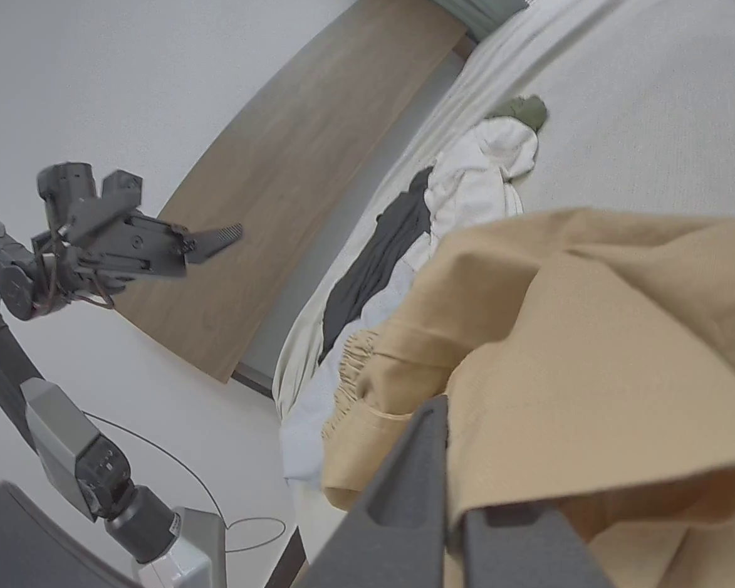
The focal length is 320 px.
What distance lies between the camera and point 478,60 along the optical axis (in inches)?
32.80

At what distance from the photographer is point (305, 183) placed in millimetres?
911

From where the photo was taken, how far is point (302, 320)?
2.664 ft

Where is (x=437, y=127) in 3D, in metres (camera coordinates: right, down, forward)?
(0.173, -0.443, 0.781)

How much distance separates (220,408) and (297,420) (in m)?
0.65

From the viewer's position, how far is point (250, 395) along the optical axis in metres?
0.99

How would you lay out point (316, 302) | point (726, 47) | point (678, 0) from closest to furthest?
point (726, 47), point (678, 0), point (316, 302)

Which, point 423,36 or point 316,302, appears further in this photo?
point 423,36

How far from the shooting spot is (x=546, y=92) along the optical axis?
1.136 feet

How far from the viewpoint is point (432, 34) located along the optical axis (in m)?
0.96

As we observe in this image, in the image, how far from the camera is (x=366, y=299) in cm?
47.2

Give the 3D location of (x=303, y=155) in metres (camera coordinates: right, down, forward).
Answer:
(-0.200, -0.393, 0.904)

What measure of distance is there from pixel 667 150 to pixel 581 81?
0.21m

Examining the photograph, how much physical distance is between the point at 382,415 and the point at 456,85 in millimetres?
1066

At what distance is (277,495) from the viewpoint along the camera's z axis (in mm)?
1020

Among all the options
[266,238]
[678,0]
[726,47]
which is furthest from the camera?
[266,238]

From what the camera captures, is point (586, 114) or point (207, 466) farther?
point (207, 466)

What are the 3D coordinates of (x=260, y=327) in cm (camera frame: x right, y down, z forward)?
(-30.6, 9.9, 94.7)

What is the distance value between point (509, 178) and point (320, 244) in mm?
705

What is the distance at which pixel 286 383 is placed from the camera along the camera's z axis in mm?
777

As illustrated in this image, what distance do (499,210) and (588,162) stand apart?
0.318ft

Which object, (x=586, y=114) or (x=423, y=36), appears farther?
(x=423, y=36)

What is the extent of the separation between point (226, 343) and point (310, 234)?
0.38 metres
